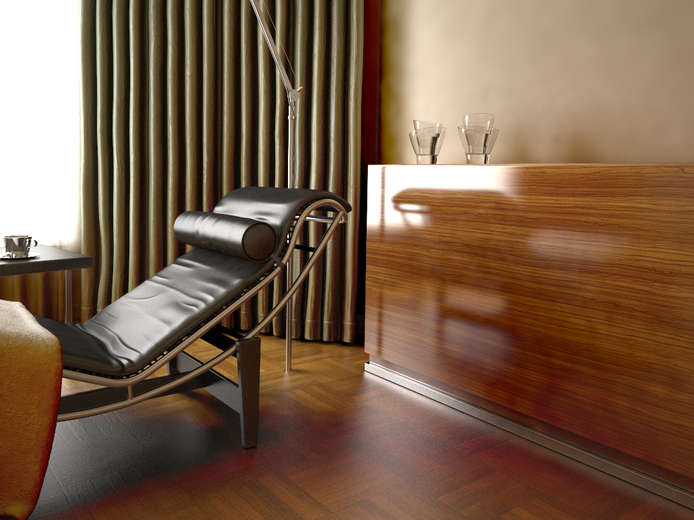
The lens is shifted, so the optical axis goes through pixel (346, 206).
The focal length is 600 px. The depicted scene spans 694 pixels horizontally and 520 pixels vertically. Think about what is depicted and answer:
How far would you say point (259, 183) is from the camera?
3.11 metres

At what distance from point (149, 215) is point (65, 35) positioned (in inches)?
41.8

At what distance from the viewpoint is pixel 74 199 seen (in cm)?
325

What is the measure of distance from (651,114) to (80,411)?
6.53ft

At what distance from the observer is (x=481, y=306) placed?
2.07 meters

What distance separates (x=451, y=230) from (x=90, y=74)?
83.9 inches

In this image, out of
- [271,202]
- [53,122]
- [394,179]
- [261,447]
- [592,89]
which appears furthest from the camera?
[53,122]

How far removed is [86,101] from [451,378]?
231cm

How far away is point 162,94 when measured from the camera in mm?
3110

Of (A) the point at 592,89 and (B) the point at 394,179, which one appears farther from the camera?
(B) the point at 394,179

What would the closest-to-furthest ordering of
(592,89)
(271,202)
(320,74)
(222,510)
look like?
(222,510) → (271,202) → (592,89) → (320,74)

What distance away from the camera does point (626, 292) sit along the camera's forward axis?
5.47 ft

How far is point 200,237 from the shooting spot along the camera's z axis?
208 cm

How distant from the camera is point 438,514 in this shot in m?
1.51

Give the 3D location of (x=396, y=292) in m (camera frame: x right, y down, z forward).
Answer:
(0.20, 0.35, 2.42)

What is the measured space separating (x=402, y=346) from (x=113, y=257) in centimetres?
171

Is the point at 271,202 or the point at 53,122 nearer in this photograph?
the point at 271,202

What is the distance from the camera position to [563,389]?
1.83 m

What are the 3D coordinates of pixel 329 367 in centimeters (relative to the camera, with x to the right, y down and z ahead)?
(-8, 71, 265)

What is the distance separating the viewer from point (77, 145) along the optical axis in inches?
128

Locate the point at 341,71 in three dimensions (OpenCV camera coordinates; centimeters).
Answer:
(-3, -67, 297)

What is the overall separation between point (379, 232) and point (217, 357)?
94 cm

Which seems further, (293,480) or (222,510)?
(293,480)
